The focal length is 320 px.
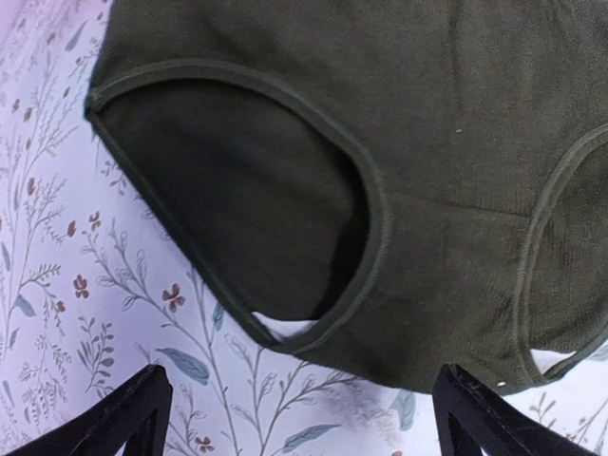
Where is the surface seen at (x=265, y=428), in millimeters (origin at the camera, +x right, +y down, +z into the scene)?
(-18, 104, 141)

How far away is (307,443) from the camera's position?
135 mm

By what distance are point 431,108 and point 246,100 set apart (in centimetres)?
8.0

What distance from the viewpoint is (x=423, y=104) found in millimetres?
123

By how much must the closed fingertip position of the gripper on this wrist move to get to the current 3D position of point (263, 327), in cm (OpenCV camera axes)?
(-1.8, -0.4, 4.9)

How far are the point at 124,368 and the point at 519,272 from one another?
21.4 centimetres

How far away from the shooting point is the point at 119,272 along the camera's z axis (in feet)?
0.55

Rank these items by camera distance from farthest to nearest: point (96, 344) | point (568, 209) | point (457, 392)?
point (96, 344), point (568, 209), point (457, 392)

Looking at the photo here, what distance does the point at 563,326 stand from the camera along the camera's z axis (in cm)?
10.6

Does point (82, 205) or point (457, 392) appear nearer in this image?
point (457, 392)

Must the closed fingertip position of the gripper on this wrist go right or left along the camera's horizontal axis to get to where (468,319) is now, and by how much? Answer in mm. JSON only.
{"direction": "right", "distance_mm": 68}

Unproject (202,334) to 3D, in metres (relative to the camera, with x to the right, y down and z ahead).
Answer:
(-0.049, 0.056, 0.151)

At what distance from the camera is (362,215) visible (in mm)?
128

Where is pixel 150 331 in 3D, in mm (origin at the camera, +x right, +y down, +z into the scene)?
(-83, 59, 159)

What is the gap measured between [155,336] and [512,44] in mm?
232

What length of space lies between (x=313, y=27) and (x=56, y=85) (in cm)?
22.4

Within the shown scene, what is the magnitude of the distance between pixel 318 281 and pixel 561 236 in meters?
0.11

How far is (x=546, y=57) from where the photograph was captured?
4.22 inches

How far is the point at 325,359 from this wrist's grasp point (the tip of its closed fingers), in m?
0.04

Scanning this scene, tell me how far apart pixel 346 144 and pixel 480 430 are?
0.366 feet

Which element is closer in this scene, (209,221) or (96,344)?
(209,221)

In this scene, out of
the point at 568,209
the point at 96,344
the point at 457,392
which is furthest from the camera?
the point at 96,344

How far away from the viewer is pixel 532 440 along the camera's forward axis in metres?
0.05

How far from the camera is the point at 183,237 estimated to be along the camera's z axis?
5.84 inches

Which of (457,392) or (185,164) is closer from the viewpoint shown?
(457,392)

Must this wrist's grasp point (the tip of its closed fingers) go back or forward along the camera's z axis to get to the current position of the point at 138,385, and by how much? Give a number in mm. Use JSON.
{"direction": "back", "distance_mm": 18}

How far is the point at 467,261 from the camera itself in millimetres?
118
